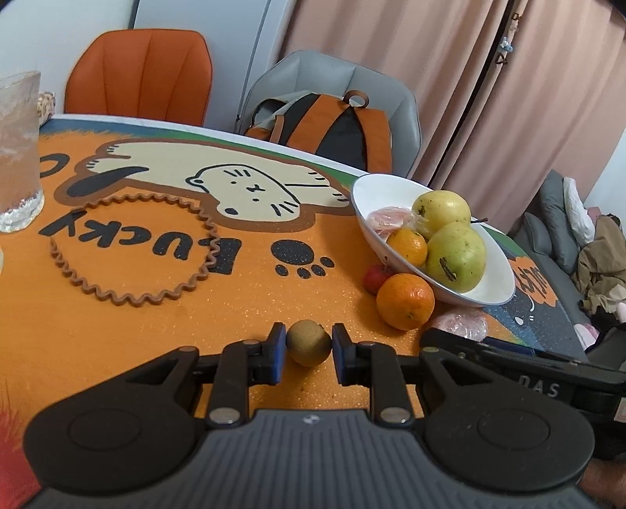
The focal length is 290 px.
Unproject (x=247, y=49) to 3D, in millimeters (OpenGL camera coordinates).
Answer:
(-203, 687, -748)

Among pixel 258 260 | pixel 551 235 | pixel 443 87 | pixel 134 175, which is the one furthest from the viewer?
pixel 551 235

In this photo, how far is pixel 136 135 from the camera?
1.064 ft

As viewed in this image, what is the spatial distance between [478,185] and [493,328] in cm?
158.1

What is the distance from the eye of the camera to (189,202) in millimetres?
242

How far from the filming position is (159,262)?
189 mm

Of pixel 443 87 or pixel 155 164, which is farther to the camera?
pixel 443 87

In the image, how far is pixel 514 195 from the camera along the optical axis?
154.4cm

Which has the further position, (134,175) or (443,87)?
(443,87)

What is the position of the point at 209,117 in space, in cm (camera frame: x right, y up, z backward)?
(-34.9, 49.6, -87.9)

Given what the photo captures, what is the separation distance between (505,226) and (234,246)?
2.088m

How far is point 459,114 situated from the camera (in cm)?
122.0

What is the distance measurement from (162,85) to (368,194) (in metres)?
0.801

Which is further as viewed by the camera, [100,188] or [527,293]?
[527,293]

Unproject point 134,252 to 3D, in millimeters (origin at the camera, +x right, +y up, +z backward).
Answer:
(-129, 6, -187)

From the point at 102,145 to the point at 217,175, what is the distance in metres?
0.177

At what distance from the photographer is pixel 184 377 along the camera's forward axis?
7.7 centimetres

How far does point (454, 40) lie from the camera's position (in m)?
1.002

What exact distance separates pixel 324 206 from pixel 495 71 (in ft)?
4.918

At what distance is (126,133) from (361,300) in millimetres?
378

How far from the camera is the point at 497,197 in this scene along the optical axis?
1.552 m

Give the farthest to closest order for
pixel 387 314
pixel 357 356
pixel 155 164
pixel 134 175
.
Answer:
pixel 155 164
pixel 134 175
pixel 387 314
pixel 357 356

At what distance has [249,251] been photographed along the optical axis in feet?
0.743
